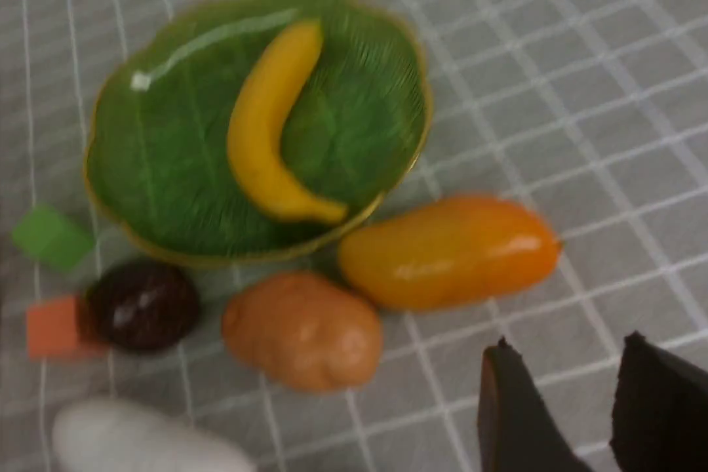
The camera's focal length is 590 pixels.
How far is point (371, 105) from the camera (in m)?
0.417
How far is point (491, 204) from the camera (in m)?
0.313
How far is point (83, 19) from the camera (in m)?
0.545
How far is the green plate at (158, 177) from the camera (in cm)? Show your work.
Actual size ≈ 23.3 cm
Edge pixels: (92, 132), (426, 132)
Size in pixels = 426 − 92 = 334 px
Distance = focal length × actual size ÷ size in pixels = 590 × 23.3 ÷ 334 = 41.2 cm
